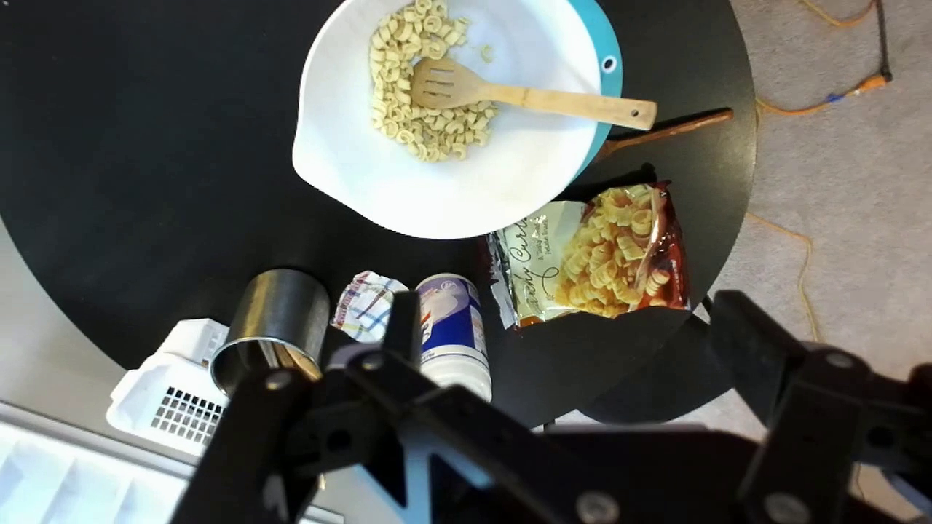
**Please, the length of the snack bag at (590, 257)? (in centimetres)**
Around 28.2 cm long.

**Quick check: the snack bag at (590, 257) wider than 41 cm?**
no

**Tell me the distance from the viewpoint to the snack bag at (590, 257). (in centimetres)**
That's 76.6 cm.

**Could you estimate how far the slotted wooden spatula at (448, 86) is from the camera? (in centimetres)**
That's 61.5 cm.

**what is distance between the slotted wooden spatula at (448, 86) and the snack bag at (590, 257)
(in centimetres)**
I'd say 31.7 cm.

